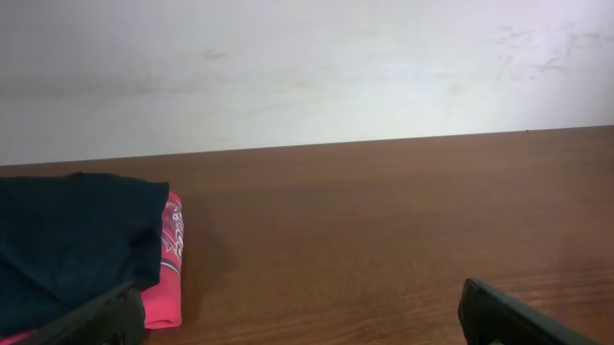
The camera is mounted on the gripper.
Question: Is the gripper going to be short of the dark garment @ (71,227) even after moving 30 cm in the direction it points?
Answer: no

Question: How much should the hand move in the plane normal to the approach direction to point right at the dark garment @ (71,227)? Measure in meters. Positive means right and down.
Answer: -0.193, 0.080

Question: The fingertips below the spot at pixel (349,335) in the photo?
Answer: no

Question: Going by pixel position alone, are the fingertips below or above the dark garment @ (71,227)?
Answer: below

